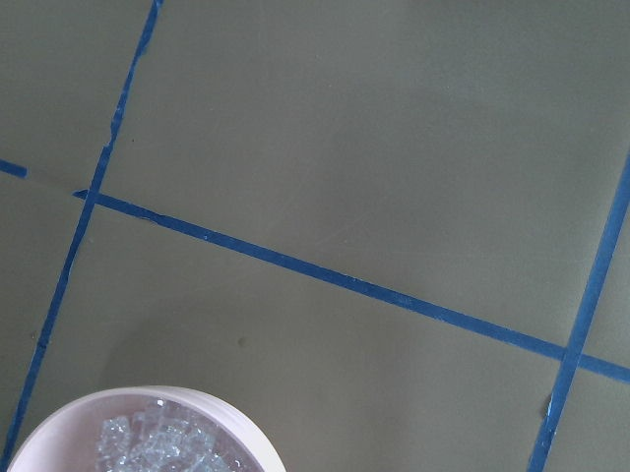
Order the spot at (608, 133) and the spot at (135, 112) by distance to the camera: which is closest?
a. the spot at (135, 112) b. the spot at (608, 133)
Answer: b. the spot at (608, 133)
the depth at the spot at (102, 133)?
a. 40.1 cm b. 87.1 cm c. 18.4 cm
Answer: a. 40.1 cm
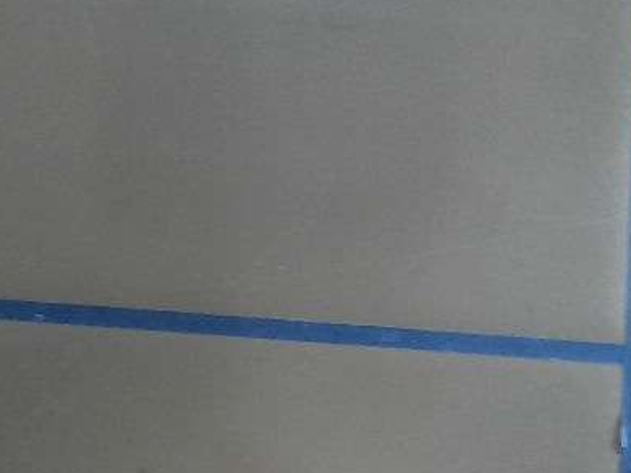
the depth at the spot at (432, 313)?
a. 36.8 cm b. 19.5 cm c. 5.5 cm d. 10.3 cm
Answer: a. 36.8 cm
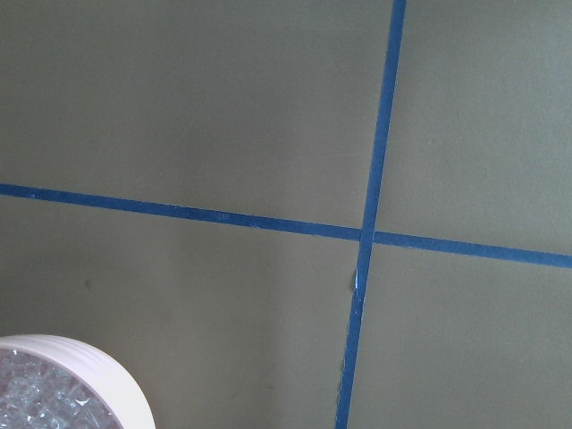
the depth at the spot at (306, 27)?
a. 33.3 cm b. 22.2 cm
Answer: a. 33.3 cm
